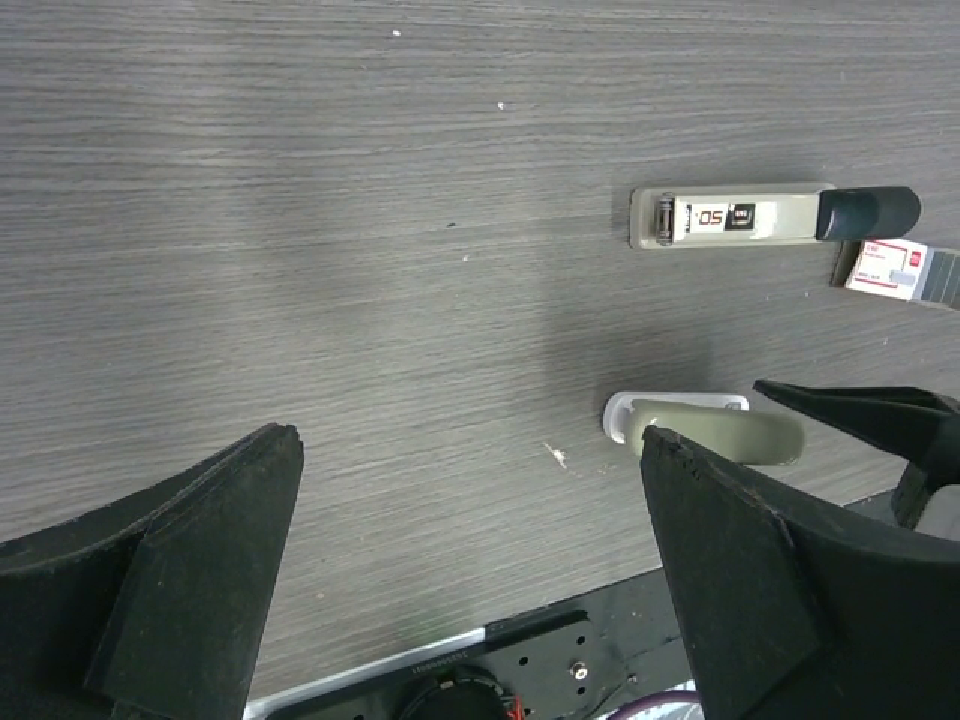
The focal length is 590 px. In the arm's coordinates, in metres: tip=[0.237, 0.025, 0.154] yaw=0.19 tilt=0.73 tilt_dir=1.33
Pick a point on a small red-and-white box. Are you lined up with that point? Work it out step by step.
Small red-and-white box: at (897, 270)
Spot straight below the gripper: (363, 337)
Error right in the picture ≈ 0.353 m
Error up in the picture ≈ 0.026 m
Picture right, in the arm's axes = (cos(yaw), sin(yaw)) = (cos(0.19), sin(0.19)) = (0.982, 0.189)
Picture up, in the arm's axes = (-sin(yaw), cos(yaw)) = (-0.189, 0.982)
Move = error right * picture right + error up * picture up = 0.353 * (0.982, 0.189) + 0.026 * (-0.189, 0.982) = (0.342, 0.092) m
Target = tip + move = (0.237, 0.025) + (0.342, 0.092) = (0.579, 0.117) m
Distance to move = sqrt(0.342^2 + 0.092^2) = 0.354 m
Lined up (within 0.02 m)? 0.354 >= 0.02, so no
